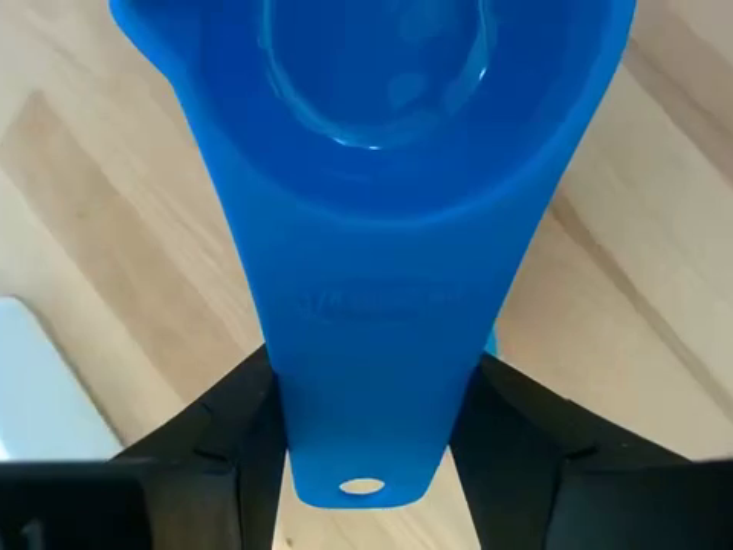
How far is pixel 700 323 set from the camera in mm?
180

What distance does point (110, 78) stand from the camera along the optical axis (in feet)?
0.73

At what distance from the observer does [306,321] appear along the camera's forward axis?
8.4cm

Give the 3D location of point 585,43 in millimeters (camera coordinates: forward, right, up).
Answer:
(69, 29, 31)

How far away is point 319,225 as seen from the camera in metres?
0.07

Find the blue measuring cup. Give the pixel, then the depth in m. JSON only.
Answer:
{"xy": [365, 229], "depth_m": 0.074}

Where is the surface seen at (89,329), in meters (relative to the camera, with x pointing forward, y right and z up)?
(0.250, -0.147, -0.029)

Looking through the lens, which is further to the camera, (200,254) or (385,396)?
(200,254)

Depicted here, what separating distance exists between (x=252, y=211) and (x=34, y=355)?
23.0 cm

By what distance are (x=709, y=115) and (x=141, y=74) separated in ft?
0.73

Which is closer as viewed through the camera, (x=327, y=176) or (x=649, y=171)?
(x=327, y=176)

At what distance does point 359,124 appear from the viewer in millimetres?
76

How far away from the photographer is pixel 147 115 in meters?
0.22

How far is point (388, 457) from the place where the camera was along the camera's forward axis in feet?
0.36

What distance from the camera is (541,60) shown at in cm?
7.1

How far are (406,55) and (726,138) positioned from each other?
5.84 inches

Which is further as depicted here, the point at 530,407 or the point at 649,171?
the point at 649,171
